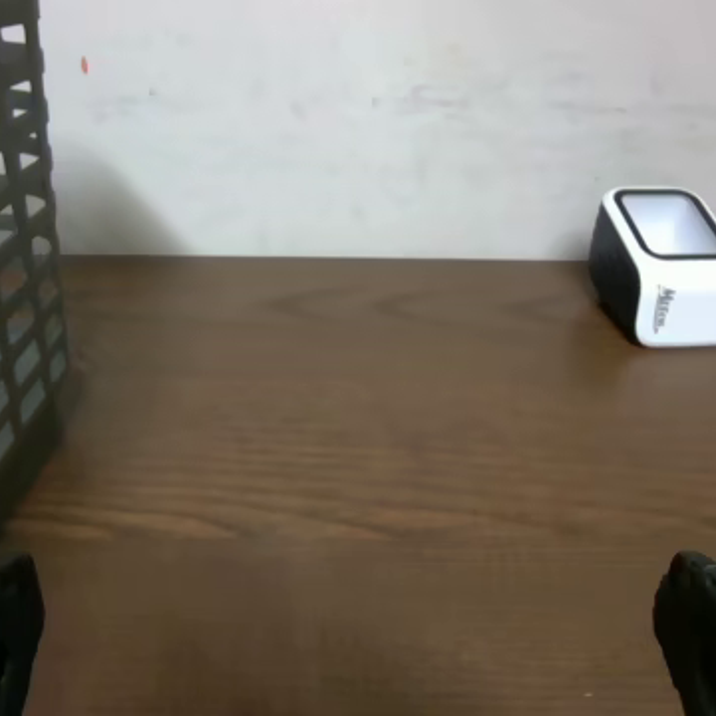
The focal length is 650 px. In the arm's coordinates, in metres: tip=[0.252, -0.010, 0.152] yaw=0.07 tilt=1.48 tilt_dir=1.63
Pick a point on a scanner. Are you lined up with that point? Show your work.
Scanner: pixel (669, 263)
Spot straight below the gripper: below the picture
Error right in the picture: about 0.238 m
Error up in the picture: about 0.366 m
Picture right, in the arm's axes = (cos(yaw), sin(yaw)) = (cos(0.07), sin(0.07)) = (0.998, 0.070)
Picture up, in the arm's axes = (-sin(yaw), cos(yaw)) = (-0.070, 0.998)
Move = error right * picture right + error up * picture up = 0.238 * (0.998, 0.070) + 0.366 * (-0.070, 0.998) = (0.212, 0.382) m
Target = tip + move = (0.252, -0.010) + (0.212, 0.382) = (0.464, 0.372) m
Length of the move = sqrt(0.212^2 + 0.382^2) = 0.437 m
Lined up (within 0.02 m)? 0.437 >= 0.02, so no
